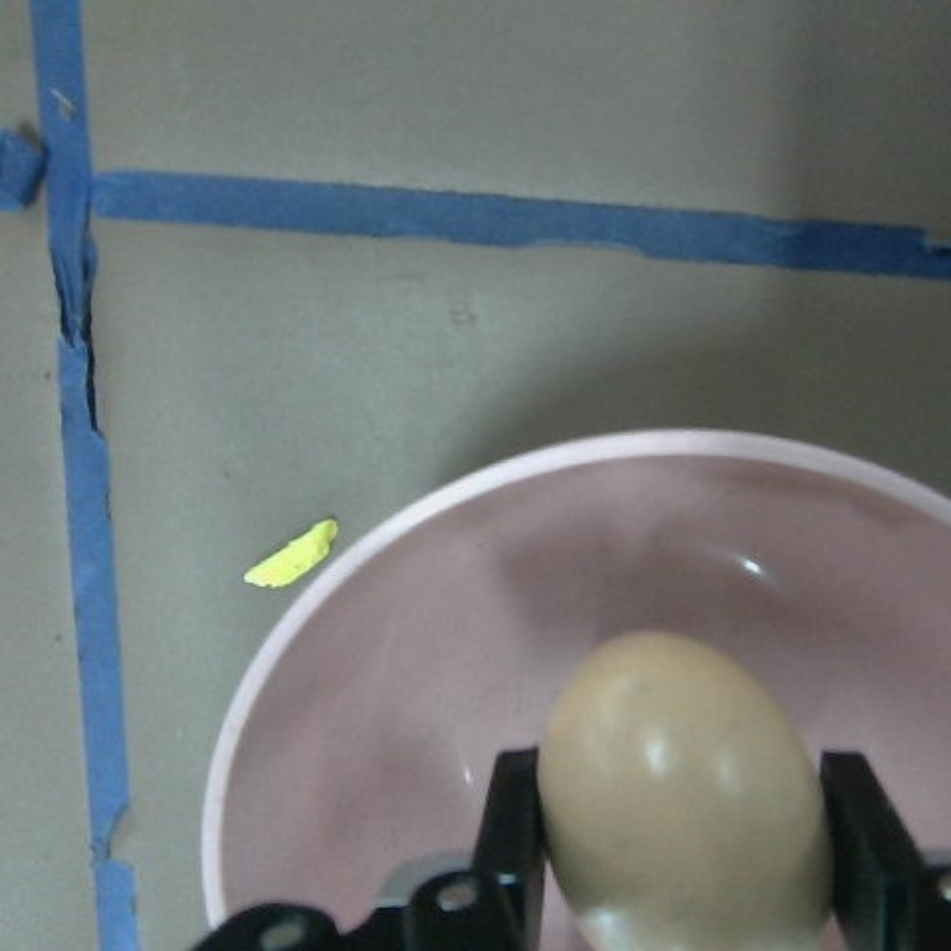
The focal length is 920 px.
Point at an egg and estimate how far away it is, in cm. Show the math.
Location: (684, 811)
Edges: (539, 791), (821, 791)
Size in pixels = 821 - 539 = 282 px
Physical size ~ 4.2 cm
Distance = focal length * physical size / size in pixels = 920 * 4.2 / 282 = 13.7 cm
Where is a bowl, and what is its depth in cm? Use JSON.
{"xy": [912, 642], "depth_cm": 18.4}
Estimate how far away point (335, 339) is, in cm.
19.4
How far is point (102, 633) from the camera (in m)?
0.211
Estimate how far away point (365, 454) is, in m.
0.200
